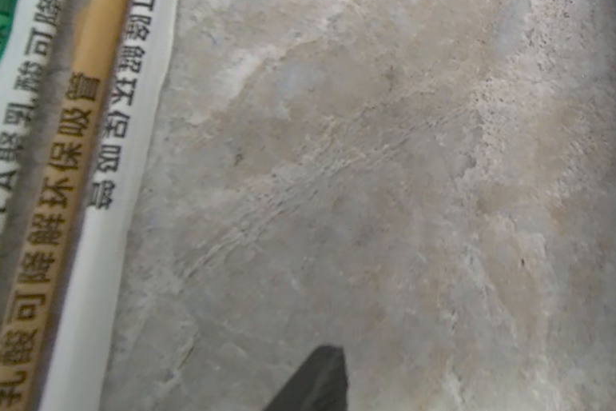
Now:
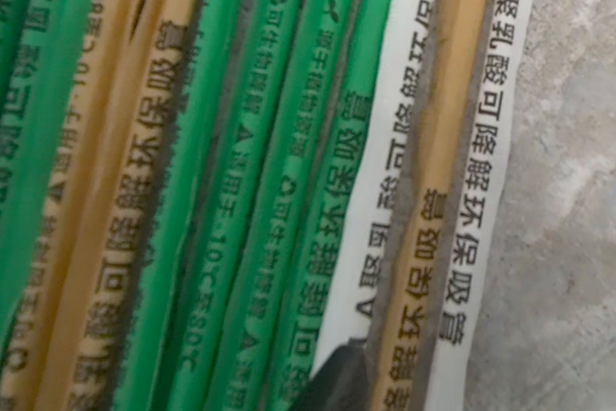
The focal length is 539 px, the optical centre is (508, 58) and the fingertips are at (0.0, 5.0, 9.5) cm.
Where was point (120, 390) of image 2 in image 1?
out of view
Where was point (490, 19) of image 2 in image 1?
out of view
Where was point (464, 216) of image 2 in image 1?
[114, 95]
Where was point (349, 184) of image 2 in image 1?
out of view
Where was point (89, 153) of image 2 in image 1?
out of view
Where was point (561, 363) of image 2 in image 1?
[228, 227]
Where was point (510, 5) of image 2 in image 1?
out of view
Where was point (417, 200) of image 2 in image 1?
[64, 83]
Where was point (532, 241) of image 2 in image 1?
[199, 122]
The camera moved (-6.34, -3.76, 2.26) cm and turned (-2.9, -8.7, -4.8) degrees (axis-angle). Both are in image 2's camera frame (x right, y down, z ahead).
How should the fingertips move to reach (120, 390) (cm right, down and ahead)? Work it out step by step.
In image 1: out of view, so can't triangulate
Depth ≈ 10.2 cm
Right of the camera ≈ -7.4 cm
Down from the camera ≈ 5.9 cm
From the fingertips = (right, down, depth) - fingertips = (-7.4, 5.9, 10.2) - (0.0, 5.0, 9.5) = (-7.4, 0.9, 0.7) cm
Would the fingertips close on that exact spot? no
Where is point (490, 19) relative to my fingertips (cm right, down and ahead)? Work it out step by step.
In image 1: out of view, so can't triangulate
Depth ≈ 13.1 cm
Right of the camera = (x - centre x) · depth / focal length = (490 - 508) · 13.1 / 539 = -0.4 cm
Down from the camera = (y - centre y) · depth / focal length = (19 - 58) · 13.1 / 539 = -0.9 cm
From the fingertips = (right, down, depth) - fingertips = (-0.4, -0.9, 13.1) - (0.0, 5.0, 9.5) = (-0.4, -5.9, 3.6) cm
Would the fingertips close on that exact spot? no
